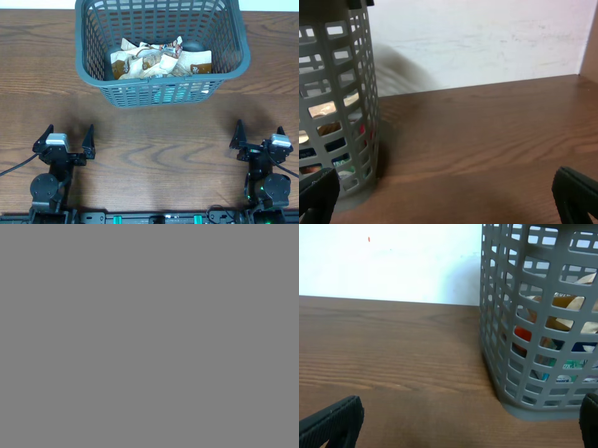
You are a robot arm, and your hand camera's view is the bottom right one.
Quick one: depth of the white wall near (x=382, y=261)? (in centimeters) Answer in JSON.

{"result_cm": 56}

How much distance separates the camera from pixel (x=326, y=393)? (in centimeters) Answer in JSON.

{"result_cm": 31}

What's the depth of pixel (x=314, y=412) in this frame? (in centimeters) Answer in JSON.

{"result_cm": 28}

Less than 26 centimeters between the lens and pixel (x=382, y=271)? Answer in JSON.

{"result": false}

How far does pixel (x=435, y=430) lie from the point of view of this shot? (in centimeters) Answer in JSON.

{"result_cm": 26}

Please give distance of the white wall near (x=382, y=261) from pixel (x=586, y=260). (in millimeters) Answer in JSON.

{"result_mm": 530}

